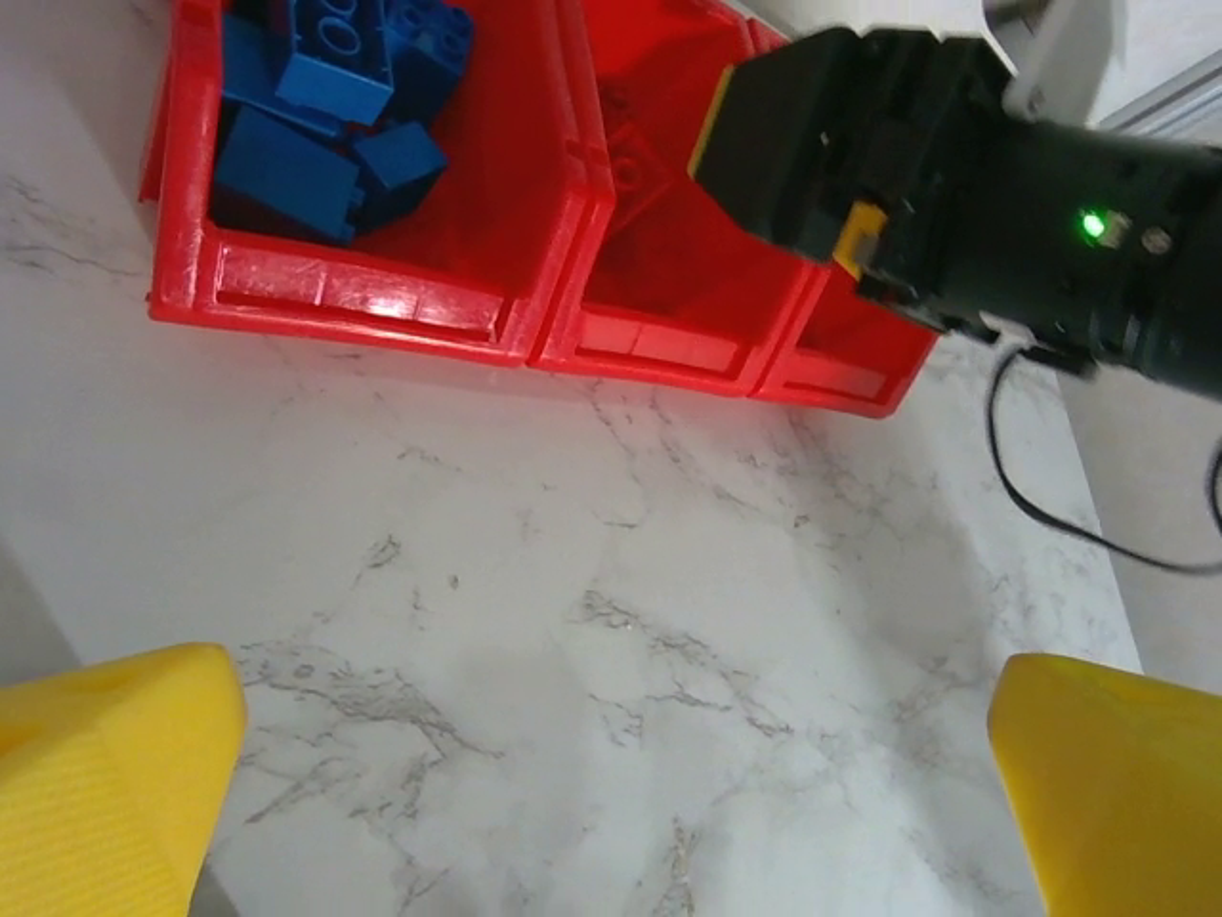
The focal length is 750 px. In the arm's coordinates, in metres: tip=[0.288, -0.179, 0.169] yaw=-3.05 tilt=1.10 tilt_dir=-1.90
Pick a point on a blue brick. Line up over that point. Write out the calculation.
Blue brick: at (337, 75)
Going straight down, the gripper lands at: (267, 742)
Gap right in the image ≈ -0.033 m (as if seen from straight overhead; perspective puts the point's pixel right of the landing spot)
Gap up in the image ≈ 0.187 m
Image right, in the arm's axes = (cos(yaw), sin(yaw)) = (cos(-3.05), sin(-3.05)) = (-0.996, -0.091)
Image up, in the arm's axes = (-sin(yaw), cos(yaw)) = (0.091, -0.996)
Move = gap right × image right + gap up × image up = -0.033 × (-0.996, -0.091) + 0.187 × (0.091, -0.996) = (0.050, -0.183) m
Goal = tip + move = (0.288, -0.179) + (0.050, -0.183) = (0.338, -0.362) m
Length of the move = √(0.050² + (-0.183)²) = 0.190 m
Lined up before the move (within 0.02 m)? 0.190 ≥ 0.02, so no
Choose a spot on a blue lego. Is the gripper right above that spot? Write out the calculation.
Blue lego: at (401, 161)
Going straight down, the gripper lands at: (267, 742)
Gap right in the image ≈ -0.003 m
Gap up in the image ≈ 0.188 m
Image right, in the arm's axes = (cos(yaw), sin(yaw)) = (cos(-3.05), sin(-3.05)) = (-0.996, -0.091)
Image up, in the arm's axes = (-sin(yaw), cos(yaw)) = (0.091, -0.996)
Move = gap right × image right + gap up × image up = -0.003 × (-0.996, -0.091) + 0.188 × (0.091, -0.996) = (0.020, -0.187) m
Goal = tip + move = (0.288, -0.179) + (0.020, -0.187) = (0.308, -0.366) m
Length of the move = √(0.020² + (-0.187)²) = 0.188 m
Lined up (within 0.02 m)? 0.188 ≥ 0.02, so no
